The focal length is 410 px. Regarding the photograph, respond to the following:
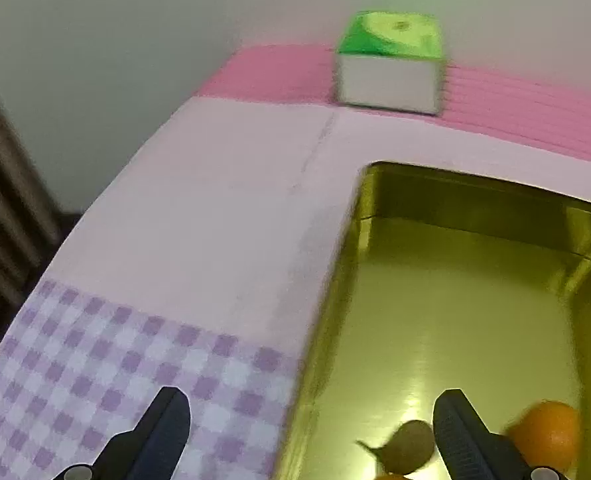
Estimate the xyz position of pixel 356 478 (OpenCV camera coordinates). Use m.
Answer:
(0.027, 0.108, 0.163)

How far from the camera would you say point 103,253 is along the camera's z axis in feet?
0.902

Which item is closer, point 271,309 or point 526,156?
point 271,309

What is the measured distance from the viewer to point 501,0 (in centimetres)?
34.7

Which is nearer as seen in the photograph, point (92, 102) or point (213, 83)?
point (213, 83)

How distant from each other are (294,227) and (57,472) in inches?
8.33

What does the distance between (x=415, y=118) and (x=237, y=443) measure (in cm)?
30.3

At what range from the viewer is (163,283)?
250 mm

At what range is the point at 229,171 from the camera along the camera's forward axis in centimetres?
32.0

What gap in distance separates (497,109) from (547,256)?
0.631ft

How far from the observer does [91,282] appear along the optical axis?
0.258 metres

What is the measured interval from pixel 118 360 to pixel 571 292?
280 millimetres

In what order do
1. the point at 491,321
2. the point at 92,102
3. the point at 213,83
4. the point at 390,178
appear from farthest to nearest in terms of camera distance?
1. the point at 92,102
2. the point at 213,83
3. the point at 390,178
4. the point at 491,321

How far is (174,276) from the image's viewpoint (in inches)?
9.97

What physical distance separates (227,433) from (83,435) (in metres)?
0.086

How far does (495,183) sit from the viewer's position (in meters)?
0.221

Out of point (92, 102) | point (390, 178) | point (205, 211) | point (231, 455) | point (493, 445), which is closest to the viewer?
point (493, 445)

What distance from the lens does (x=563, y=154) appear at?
1.019 feet

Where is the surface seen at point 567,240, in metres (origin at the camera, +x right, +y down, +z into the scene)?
(0.177, -0.004, 0.227)

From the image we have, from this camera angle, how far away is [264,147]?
33.6cm

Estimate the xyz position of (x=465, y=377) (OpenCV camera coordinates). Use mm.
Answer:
(88, 69, 190)

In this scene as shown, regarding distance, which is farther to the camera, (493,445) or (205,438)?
(205,438)

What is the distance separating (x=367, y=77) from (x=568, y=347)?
26.9 cm
